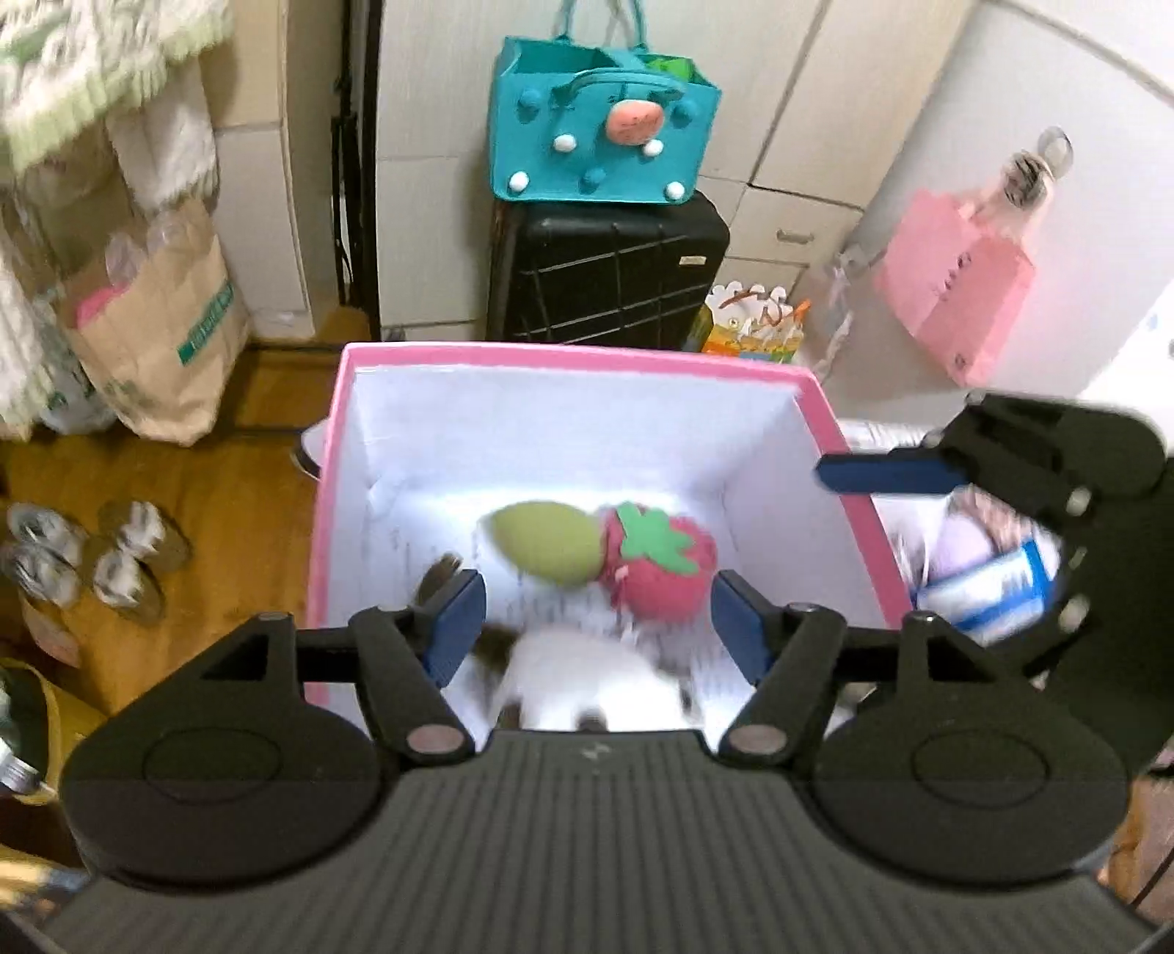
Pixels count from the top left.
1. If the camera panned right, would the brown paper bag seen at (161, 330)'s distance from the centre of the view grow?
Yes
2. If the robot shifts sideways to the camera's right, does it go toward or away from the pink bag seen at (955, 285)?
Toward
